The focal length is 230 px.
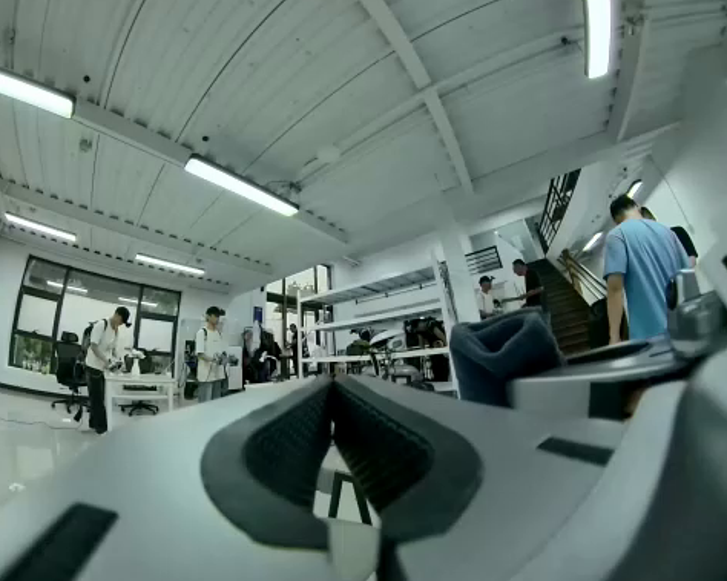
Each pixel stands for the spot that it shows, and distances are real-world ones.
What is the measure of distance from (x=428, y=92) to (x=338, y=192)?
5.246 ft

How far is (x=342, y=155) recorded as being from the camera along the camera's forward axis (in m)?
2.08

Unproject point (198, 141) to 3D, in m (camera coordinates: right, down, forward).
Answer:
(-1.476, -1.344, 1.498)

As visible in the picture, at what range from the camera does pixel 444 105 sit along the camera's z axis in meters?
1.62

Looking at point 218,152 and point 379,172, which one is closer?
point 218,152

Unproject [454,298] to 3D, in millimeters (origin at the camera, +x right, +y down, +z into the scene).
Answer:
(1049, 100, 2639)

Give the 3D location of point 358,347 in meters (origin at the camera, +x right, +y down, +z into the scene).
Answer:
(-0.062, 0.750, 3.043)

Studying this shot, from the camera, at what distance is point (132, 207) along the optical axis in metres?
2.03

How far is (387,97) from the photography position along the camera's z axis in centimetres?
150.9

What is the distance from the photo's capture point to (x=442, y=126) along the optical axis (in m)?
1.59

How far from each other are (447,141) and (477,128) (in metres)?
0.52

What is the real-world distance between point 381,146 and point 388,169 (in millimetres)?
362

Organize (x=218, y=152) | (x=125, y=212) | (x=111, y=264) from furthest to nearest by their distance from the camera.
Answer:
(x=111, y=264) → (x=125, y=212) → (x=218, y=152)

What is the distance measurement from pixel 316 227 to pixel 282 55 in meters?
2.14

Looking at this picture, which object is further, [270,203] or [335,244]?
[335,244]

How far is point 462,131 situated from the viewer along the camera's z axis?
6.308ft

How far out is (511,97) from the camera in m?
1.53

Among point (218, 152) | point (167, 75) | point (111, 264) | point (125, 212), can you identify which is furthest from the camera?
point (111, 264)

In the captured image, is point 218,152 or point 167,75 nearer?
point 167,75

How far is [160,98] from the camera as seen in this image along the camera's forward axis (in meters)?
0.99

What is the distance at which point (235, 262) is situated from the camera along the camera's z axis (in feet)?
12.99

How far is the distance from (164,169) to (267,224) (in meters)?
1.59

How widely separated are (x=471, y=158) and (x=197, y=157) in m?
2.78
